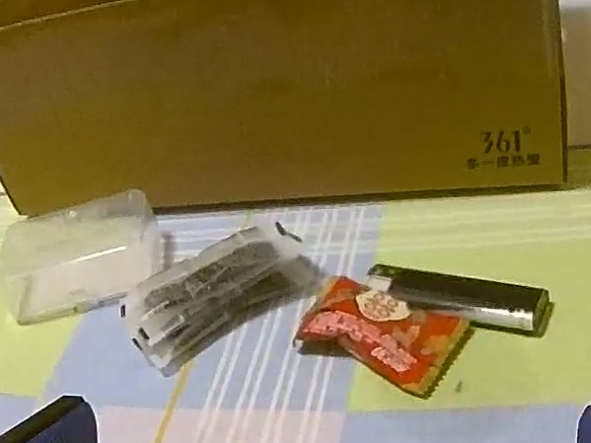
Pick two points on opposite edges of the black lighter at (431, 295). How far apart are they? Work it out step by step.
True span ≈ 8.2 cm
Edges: (367, 286), (550, 314)
Span in pixels = √((550 - 367)² + (314 - 286)²) = 185 px
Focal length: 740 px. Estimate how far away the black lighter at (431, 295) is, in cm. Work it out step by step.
Distance = focal length · true span / span in pixels = 740 · 8.2 / 185 = 32.8 cm
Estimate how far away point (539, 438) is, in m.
0.256
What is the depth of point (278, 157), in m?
0.384
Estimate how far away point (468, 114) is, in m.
0.350
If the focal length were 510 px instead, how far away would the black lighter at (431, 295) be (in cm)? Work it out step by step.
Distance = focal length · true span / span in pixels = 510 · 8.2 / 185 = 22.6 cm
